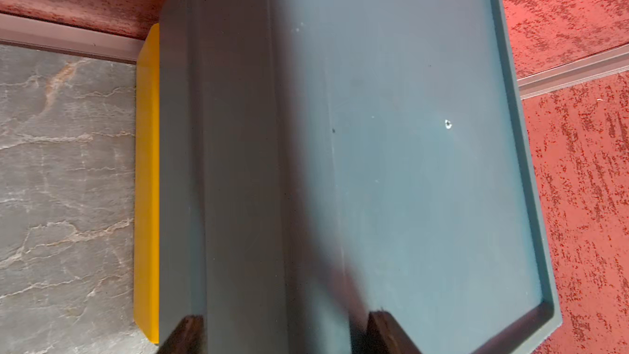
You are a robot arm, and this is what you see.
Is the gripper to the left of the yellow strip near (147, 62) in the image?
No
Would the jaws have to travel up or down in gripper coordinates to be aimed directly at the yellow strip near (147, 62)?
up
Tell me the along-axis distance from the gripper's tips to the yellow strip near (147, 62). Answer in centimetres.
18.0
